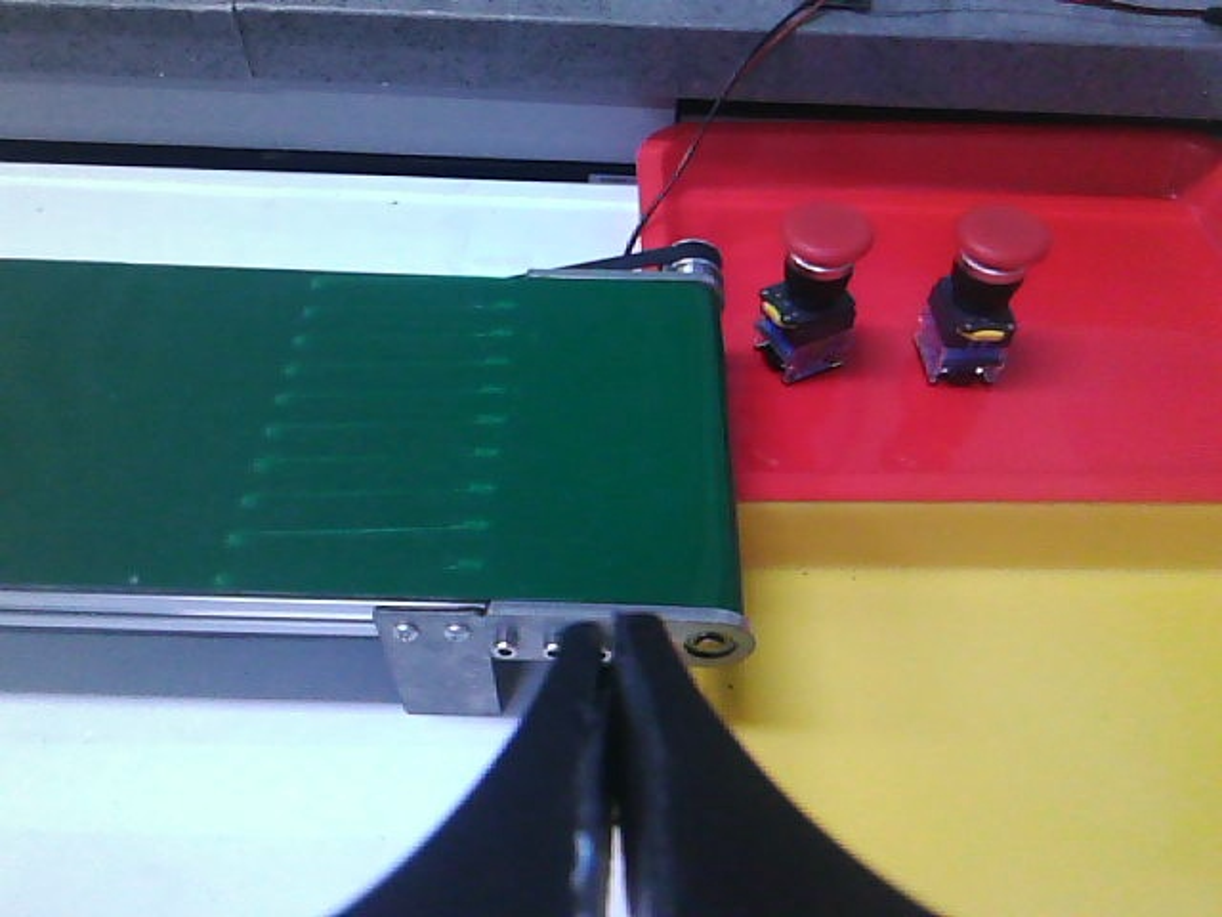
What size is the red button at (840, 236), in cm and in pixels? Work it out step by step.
Physical size ≈ 3.4 cm
Edges: (785, 236), (871, 236)
Apparent size = 871 − 785 = 86 px
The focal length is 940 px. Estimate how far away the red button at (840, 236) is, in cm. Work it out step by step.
Distance = focal length × physical size / apparent size = 940 × 3.4 / 86 = 37.2 cm
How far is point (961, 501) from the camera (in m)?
0.351
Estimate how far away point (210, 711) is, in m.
0.329
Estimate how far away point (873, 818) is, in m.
0.307
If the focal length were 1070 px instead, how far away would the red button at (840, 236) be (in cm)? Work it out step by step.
Distance = focal length × physical size / apparent size = 1070 × 3.4 / 86 = 42.3 cm
